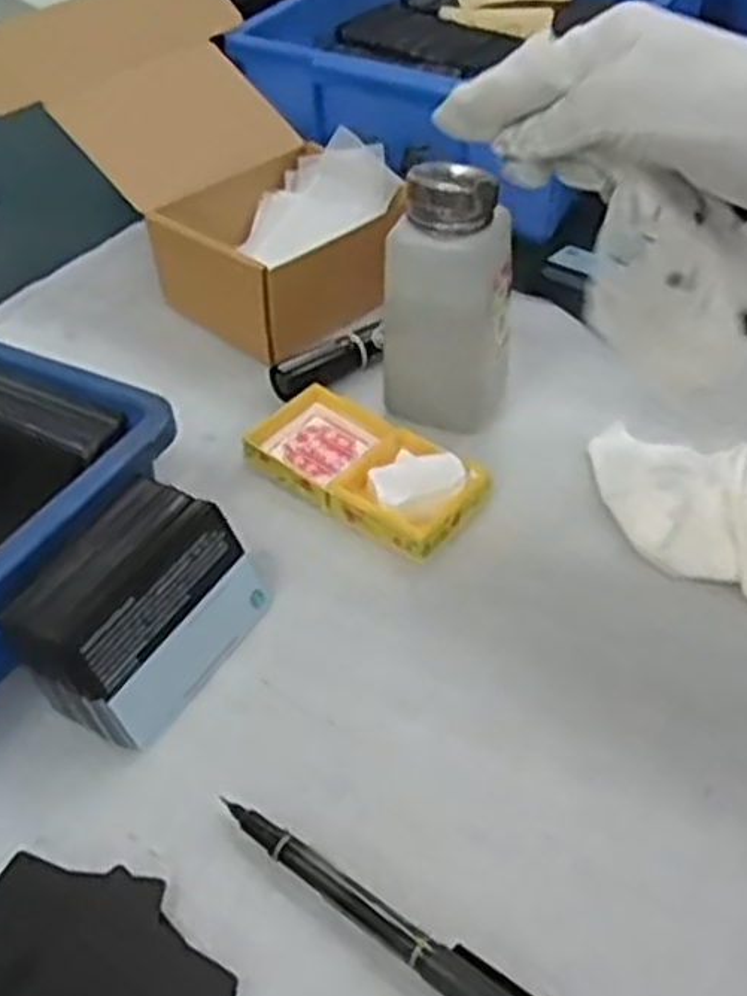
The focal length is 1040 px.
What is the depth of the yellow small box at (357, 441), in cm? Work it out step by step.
Endpoints: (262, 420), (465, 524)
Real size ≈ 10.6 cm
Apparent size = √((465 - 262)² + (524 - 420)²) = 228 px
Depth = focal length × real size / apparent size = 1040 × 10.6 / 228 = 48.4 cm
